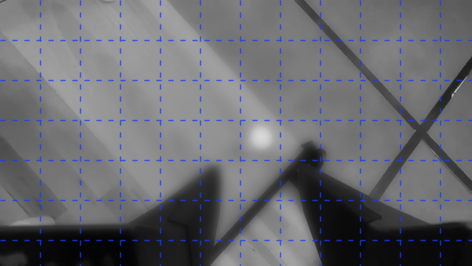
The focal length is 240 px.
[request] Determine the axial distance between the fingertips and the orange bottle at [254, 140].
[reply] approx. 154 millimetres
